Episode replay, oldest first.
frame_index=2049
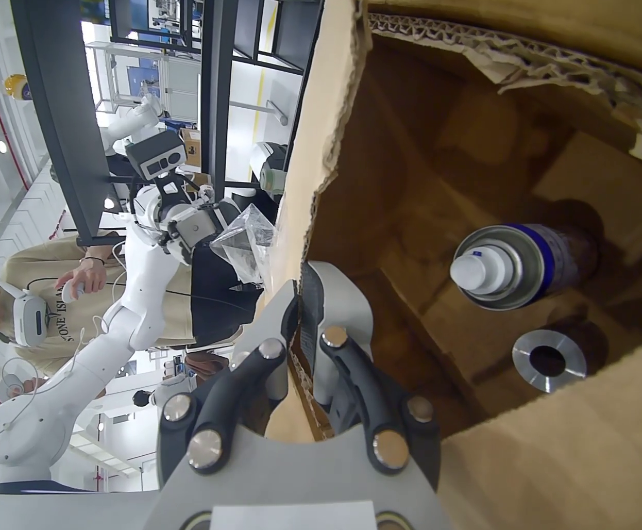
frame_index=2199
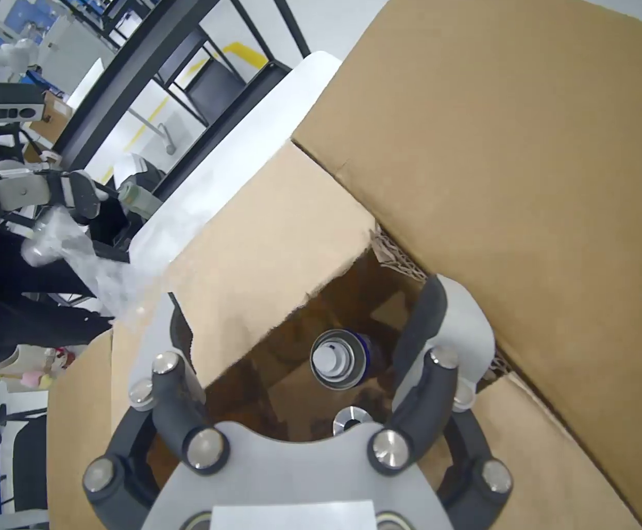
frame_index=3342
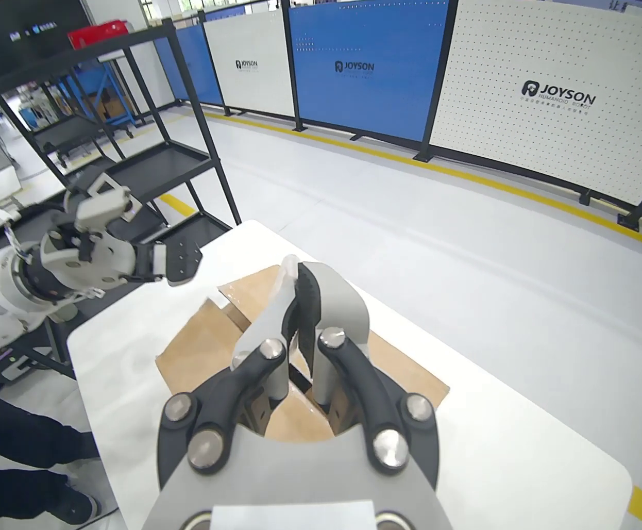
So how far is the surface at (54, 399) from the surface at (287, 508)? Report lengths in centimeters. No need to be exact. Approx. 148 centimetres.
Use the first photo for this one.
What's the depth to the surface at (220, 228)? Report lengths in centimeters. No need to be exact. Approx. 37 centimetres.
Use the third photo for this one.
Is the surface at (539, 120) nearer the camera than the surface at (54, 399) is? No.
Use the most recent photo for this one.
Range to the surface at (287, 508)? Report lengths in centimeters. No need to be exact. Approx. 5 centimetres.
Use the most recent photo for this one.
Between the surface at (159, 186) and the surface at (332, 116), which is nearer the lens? The surface at (159, 186).
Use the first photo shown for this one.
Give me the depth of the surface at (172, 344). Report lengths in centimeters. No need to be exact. Approx. 76 centimetres.
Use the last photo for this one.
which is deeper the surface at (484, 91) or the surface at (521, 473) The surface at (484, 91).
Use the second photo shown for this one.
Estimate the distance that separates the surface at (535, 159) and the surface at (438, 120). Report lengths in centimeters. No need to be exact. Approx. 4 centimetres.
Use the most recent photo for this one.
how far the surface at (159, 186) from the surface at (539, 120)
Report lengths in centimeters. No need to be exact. Approx. 223 centimetres.
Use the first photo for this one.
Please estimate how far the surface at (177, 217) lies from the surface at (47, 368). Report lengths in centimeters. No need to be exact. Approx. 88 centimetres.
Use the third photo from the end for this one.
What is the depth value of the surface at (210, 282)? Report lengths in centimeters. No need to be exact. Approx. 81 centimetres.
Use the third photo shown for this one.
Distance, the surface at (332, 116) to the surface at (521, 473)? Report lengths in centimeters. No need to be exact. Approx. 272 centimetres.
